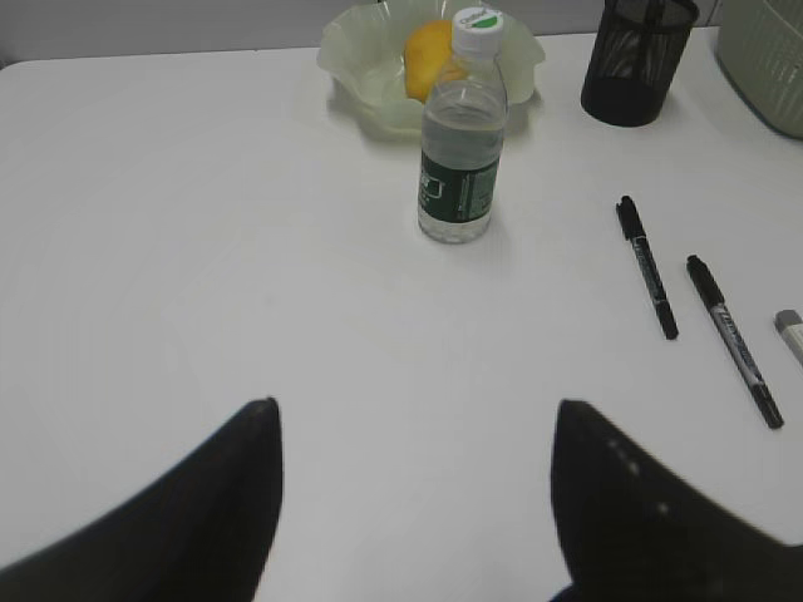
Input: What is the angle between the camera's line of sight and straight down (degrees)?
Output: 39
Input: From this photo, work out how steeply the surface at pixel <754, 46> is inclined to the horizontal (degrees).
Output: 86
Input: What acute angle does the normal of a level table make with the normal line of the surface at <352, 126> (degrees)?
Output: 0
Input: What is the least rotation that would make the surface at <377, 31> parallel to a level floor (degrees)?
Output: 51
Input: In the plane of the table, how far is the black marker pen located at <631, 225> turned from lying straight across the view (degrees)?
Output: 87
